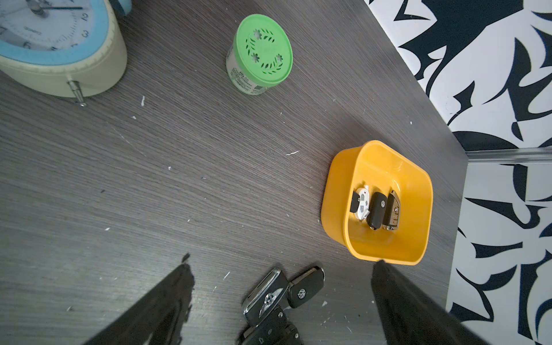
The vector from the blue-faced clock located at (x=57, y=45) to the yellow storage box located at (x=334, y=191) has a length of 30.0 centimetres.
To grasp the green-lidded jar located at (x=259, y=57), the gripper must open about 6.9 centimetres.
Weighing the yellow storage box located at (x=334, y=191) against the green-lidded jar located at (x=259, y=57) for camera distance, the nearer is the green-lidded jar.
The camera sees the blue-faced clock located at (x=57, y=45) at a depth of 12.6 centimetres.
